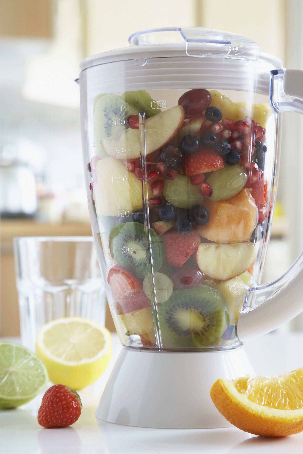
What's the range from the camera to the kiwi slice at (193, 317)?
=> In camera coordinates, the kiwi slice at (193, 317) has a depth of 19.9in.
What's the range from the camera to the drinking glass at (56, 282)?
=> In camera coordinates, the drinking glass at (56, 282) has a depth of 28.3in.
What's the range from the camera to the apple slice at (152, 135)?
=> In camera coordinates, the apple slice at (152, 135) has a depth of 19.7in.
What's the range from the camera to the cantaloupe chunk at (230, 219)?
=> In camera coordinates, the cantaloupe chunk at (230, 219) has a depth of 19.8in.
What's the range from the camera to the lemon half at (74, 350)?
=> In camera coordinates, the lemon half at (74, 350) has a depth of 24.3in.
